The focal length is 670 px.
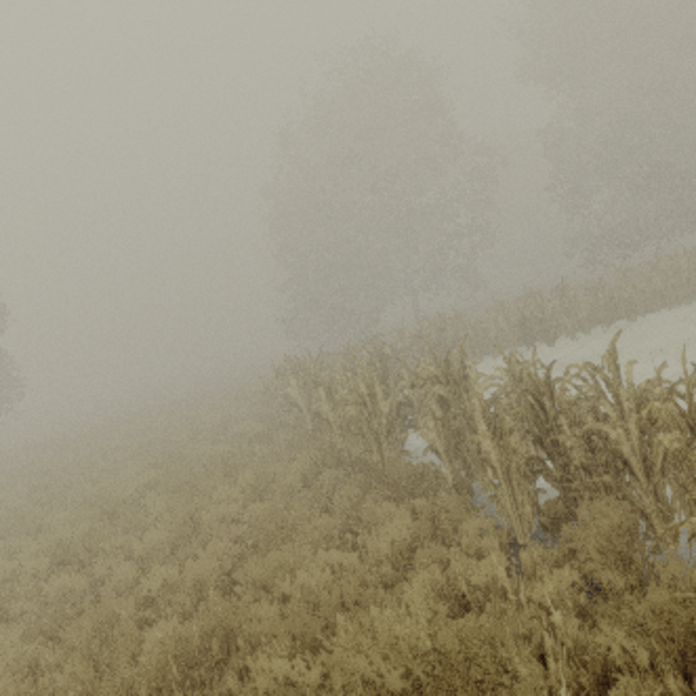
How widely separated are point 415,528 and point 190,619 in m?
2.42

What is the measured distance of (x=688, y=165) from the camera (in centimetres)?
3191

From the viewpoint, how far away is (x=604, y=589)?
20.3 feet

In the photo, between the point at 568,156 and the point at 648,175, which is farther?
the point at 568,156

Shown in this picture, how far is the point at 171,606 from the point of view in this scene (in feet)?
25.8

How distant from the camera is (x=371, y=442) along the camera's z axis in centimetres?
1080

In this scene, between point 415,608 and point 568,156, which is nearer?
point 415,608

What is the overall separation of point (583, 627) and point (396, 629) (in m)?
1.41

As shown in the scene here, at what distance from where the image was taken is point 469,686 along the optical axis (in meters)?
4.77

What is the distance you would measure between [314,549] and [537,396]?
10.0 feet

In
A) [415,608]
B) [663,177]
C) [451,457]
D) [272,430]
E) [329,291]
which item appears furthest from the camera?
[329,291]

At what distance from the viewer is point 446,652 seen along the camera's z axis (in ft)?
16.1

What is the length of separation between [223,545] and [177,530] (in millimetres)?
1317

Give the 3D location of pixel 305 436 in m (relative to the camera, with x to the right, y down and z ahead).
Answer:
(-0.92, 1.69, 14.34)

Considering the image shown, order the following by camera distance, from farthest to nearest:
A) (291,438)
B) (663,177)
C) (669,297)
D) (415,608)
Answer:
(663,177), (669,297), (291,438), (415,608)

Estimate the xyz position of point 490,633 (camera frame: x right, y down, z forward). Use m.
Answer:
(0.95, 1.90, 5.23)

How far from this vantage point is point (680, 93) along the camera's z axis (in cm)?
3305

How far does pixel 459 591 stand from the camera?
21.4ft

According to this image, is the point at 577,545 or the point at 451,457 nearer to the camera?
the point at 577,545

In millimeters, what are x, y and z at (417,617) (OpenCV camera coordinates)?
(529, 2137, 6156)
